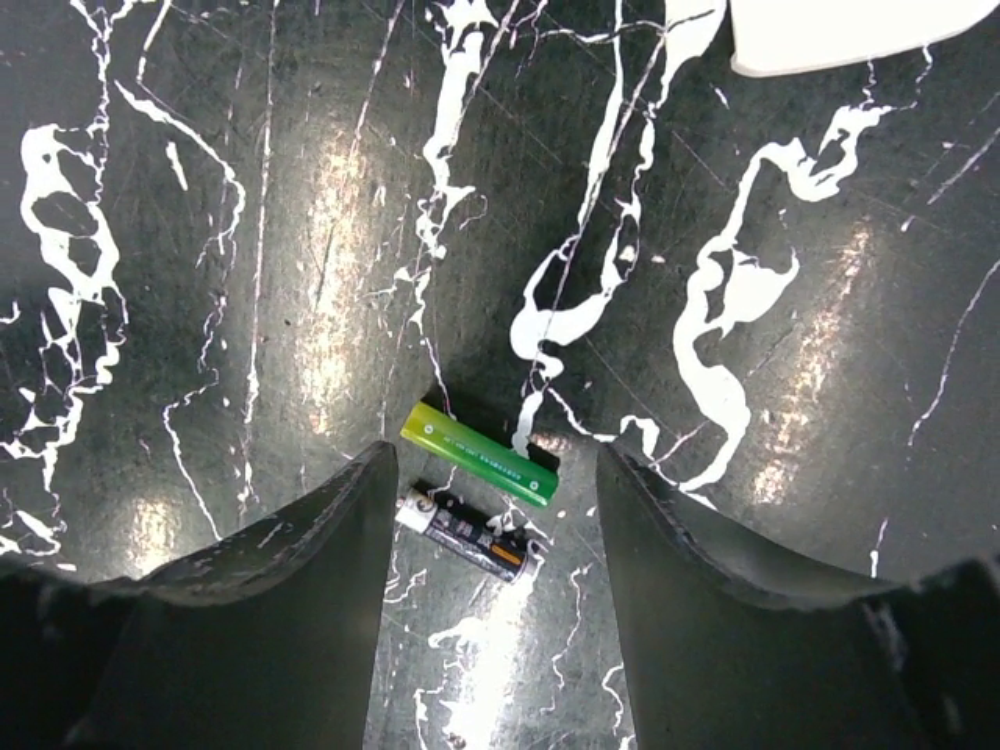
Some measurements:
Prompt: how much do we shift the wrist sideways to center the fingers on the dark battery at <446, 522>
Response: 1.5 cm left

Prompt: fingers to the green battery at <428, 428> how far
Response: 2.1 cm

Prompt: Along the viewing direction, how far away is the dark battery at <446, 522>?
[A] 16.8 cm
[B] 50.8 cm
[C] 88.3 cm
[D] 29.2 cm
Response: A

